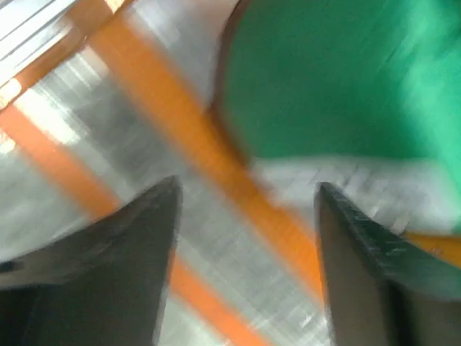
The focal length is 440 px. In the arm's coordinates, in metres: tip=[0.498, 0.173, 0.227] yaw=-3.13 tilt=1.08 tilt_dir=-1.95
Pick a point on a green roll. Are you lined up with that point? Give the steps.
Green roll: pixel (345, 92)
Going straight down, the gripper lands at: (101, 178)
Offset right in the picture ≈ 0.009 m
Offset up in the picture ≈ 0.029 m
Picture right, in the arm's axes = (cos(yaw), sin(yaw)) = (cos(-3.13), sin(-3.13)) = (-1.000, -0.012)
Picture up, in the arm's axes = (-sin(yaw), cos(yaw)) = (0.012, -1.000)
Move = offset right × picture right + offset up × picture up = 0.009 × (-1.000, -0.012) + 0.029 × (0.012, -1.000) = (-0.009, -0.029) m
New position = tip + move = (0.498, 0.173) + (-0.009, -0.029) = (0.489, 0.144) m
Distance to move = √((-0.009)² + (-0.029)²) = 0.030 m
Lined up (within 0.02 m)? 0.030 ≥ 0.02, so no
